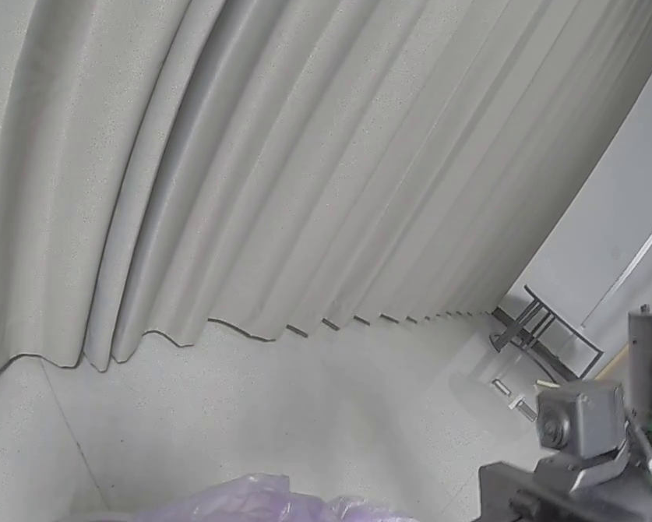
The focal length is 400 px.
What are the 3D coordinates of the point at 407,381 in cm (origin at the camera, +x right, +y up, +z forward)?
(30.7, -43.4, 143.5)

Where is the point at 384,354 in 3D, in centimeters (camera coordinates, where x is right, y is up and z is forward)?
(22.8, -35.5, 152.1)

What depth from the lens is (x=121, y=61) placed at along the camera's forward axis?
0.515m

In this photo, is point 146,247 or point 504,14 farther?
point 504,14

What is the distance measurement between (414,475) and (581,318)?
259.9 centimetres

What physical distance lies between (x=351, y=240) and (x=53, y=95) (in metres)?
0.826

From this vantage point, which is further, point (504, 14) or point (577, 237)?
point (577, 237)

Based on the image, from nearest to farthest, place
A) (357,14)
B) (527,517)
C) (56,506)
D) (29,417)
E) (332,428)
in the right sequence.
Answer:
(527,517) < (56,506) < (29,417) < (357,14) < (332,428)

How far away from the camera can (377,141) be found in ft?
3.204

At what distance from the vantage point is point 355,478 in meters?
0.846

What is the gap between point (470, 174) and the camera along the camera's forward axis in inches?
57.57

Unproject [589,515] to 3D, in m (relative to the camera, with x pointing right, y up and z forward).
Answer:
(0.108, -0.094, 0.124)

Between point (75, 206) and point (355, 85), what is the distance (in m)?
0.634

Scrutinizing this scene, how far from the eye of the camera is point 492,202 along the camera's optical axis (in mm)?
1777

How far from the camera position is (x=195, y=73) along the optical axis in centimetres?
60.4

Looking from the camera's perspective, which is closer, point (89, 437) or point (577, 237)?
point (89, 437)

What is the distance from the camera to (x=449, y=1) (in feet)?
2.833

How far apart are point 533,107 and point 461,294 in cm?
111.2

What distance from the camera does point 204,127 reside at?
2.113 feet

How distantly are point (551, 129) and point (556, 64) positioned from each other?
1.350 feet

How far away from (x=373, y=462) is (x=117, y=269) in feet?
2.464

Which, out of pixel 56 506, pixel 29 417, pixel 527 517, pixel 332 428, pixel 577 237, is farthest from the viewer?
pixel 577 237

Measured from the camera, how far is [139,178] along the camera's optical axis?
0.591 metres
